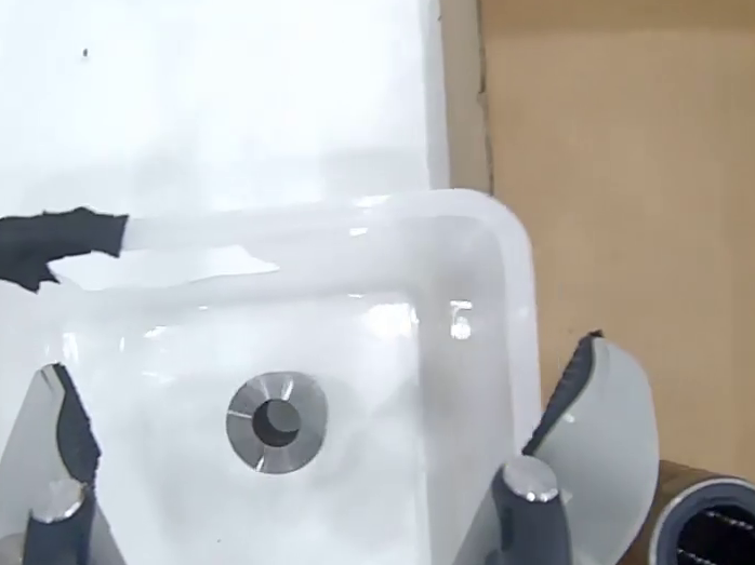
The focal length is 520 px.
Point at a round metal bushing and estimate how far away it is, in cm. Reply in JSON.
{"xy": [277, 414], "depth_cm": 19.3}
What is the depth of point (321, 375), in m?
0.24
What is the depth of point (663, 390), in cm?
23.0
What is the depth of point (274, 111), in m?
0.25
